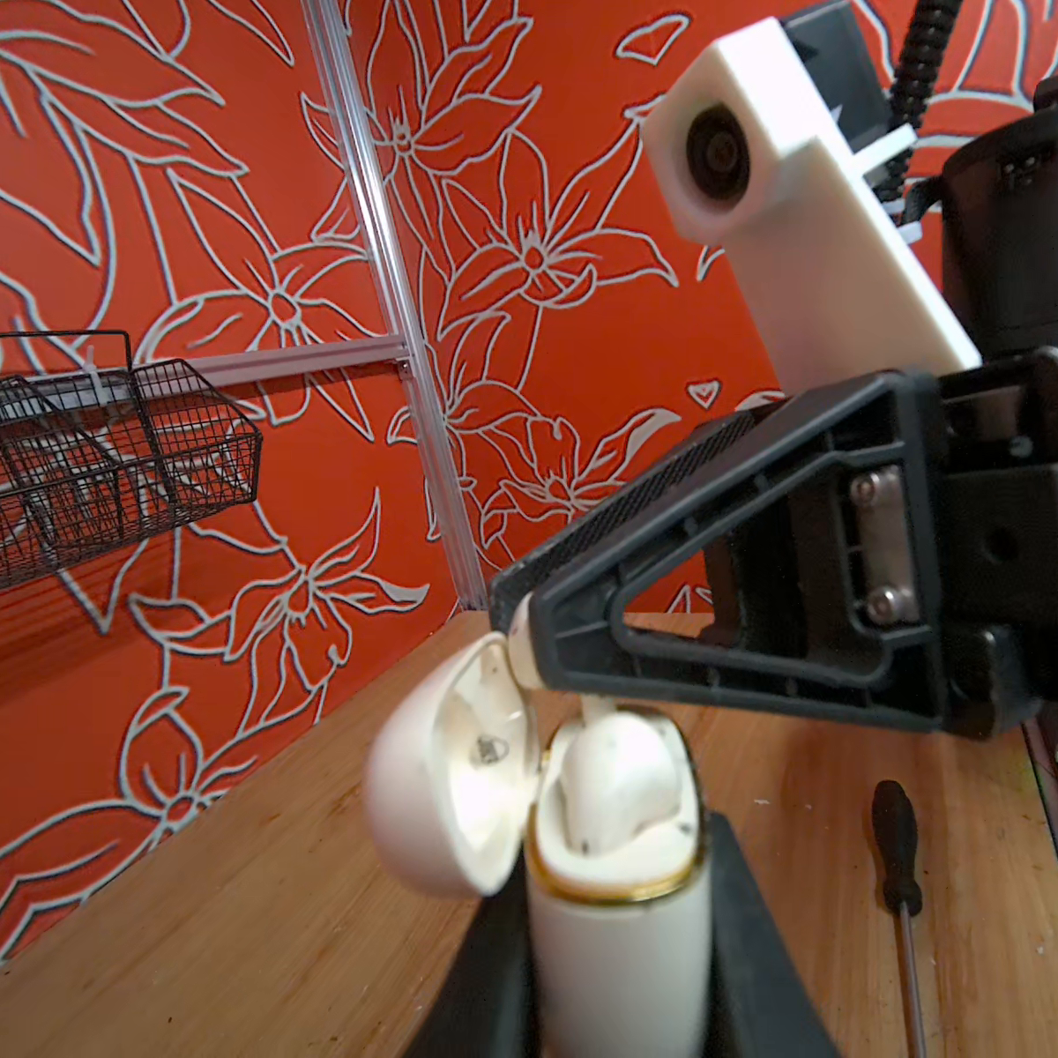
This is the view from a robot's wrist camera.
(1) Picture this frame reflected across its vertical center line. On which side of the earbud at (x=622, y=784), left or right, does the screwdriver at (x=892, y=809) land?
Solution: left
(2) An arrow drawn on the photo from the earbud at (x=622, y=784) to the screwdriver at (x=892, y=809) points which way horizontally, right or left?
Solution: right
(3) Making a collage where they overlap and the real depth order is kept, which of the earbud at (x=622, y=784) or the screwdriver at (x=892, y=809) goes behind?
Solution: the screwdriver
